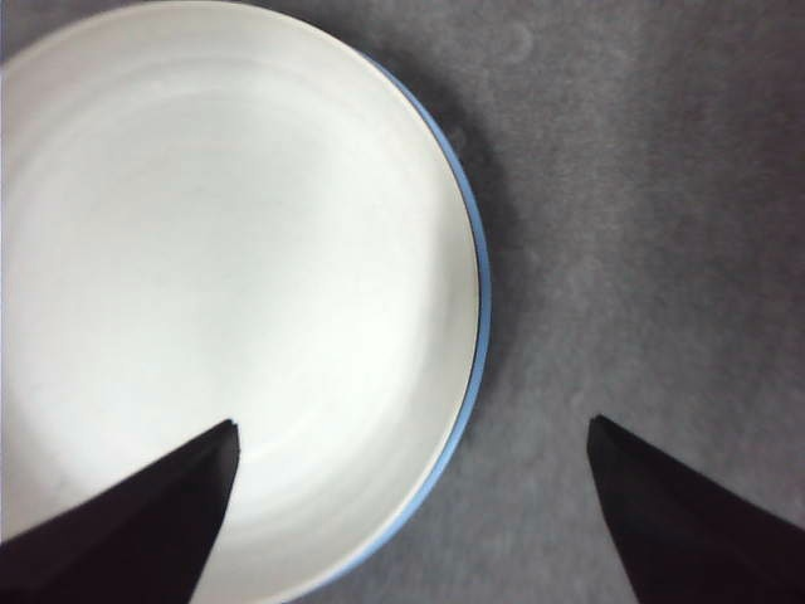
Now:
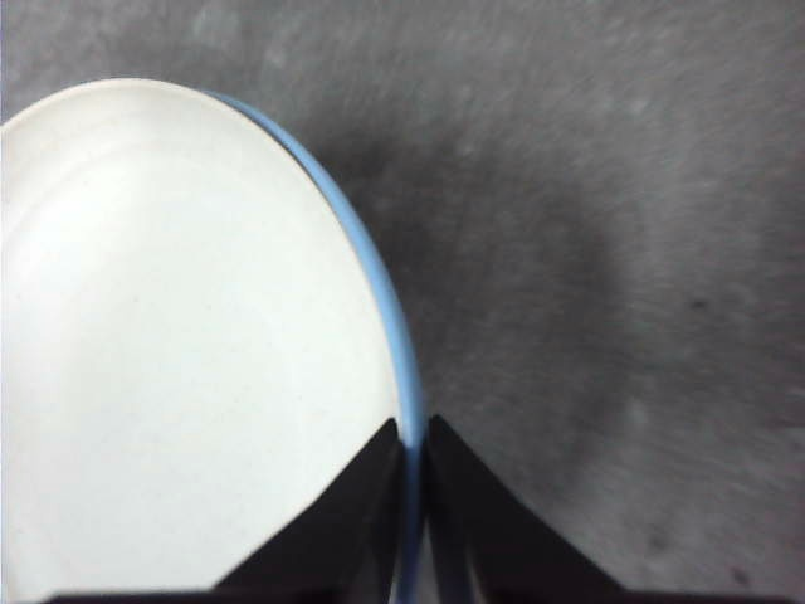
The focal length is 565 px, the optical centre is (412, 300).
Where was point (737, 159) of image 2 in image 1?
out of view
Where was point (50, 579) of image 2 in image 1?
out of view
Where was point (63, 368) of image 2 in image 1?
out of view
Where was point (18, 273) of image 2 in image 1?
out of view
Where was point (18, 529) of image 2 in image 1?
out of view
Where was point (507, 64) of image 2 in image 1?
out of view
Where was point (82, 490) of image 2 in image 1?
out of view
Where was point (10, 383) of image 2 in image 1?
out of view
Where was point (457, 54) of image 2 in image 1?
out of view
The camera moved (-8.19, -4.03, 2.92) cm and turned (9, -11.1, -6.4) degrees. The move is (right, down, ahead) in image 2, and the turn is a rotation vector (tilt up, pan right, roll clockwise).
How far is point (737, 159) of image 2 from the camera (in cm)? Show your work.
Same point in image 1: out of view, so can't triangulate
Depth: about 20.7 cm
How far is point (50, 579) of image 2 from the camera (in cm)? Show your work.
Same point in image 1: out of view, so can't triangulate
Depth: about 18.2 cm
